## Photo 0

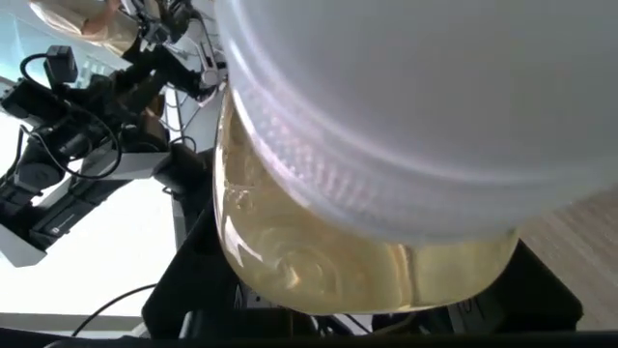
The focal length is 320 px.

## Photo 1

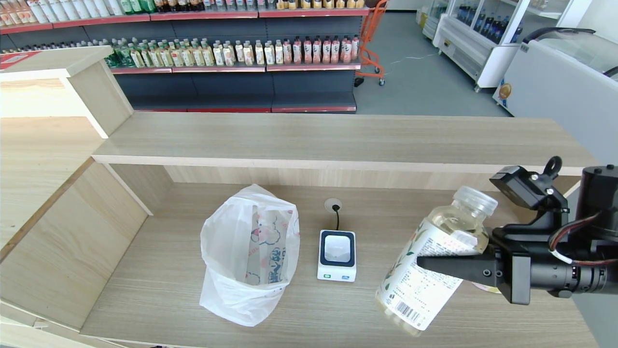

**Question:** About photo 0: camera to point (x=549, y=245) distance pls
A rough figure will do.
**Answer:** Approximately 325mm.

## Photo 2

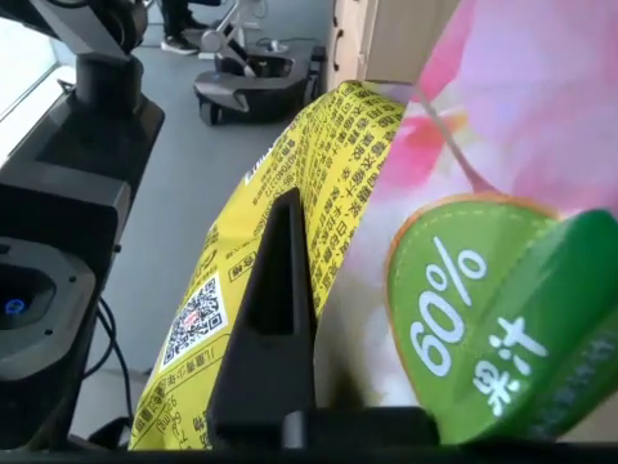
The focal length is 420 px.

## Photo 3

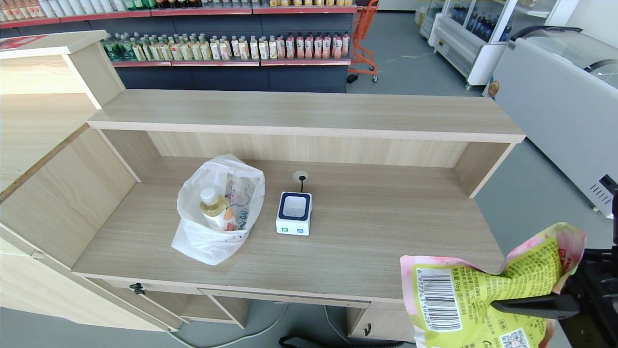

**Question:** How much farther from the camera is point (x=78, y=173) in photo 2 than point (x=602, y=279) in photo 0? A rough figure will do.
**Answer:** 184mm.

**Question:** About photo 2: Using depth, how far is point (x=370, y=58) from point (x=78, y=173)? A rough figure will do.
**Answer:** Approximately 665mm.

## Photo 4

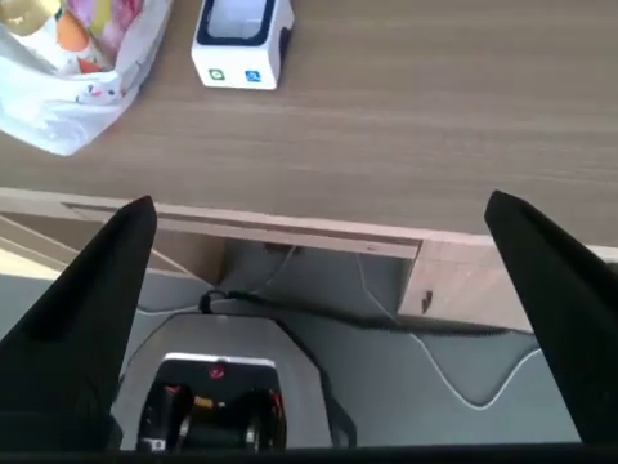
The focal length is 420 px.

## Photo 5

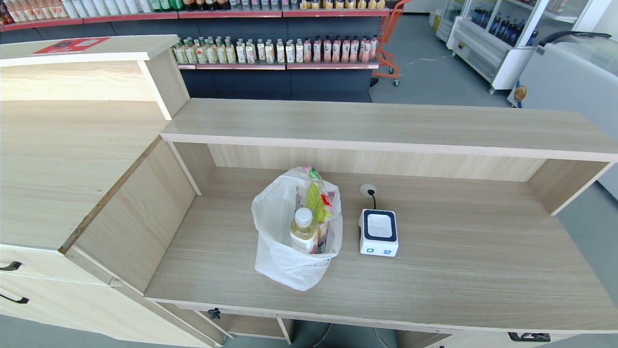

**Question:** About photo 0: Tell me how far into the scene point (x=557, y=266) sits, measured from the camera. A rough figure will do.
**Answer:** Approximately 313mm.

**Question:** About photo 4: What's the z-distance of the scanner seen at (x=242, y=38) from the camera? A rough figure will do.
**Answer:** Approximately 442mm.

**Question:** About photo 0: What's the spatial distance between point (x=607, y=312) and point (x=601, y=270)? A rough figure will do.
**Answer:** Approximately 36mm.

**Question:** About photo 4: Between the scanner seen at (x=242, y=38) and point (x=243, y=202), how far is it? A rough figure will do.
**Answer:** Approximately 176mm.

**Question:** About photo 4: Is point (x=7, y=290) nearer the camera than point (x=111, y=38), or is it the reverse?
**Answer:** Point (x=111, y=38).

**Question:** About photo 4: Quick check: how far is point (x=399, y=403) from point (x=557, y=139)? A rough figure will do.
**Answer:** Approximately 857mm.

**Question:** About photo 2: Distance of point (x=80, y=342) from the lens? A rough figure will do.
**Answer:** Approximately 371mm.

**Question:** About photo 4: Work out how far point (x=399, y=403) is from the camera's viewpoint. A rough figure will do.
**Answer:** Approximately 1087mm.

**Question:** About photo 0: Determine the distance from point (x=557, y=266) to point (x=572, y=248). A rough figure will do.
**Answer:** Approximately 23mm.

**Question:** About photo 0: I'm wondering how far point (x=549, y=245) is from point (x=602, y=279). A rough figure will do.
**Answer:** Approximately 48mm.

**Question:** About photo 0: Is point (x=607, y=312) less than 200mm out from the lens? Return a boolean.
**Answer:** False

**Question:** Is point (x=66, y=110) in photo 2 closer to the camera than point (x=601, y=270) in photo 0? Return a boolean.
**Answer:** False

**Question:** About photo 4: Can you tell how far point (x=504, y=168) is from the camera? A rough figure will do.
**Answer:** Approximately 410mm.

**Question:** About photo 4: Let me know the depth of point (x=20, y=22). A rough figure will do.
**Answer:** Approximately 402mm.

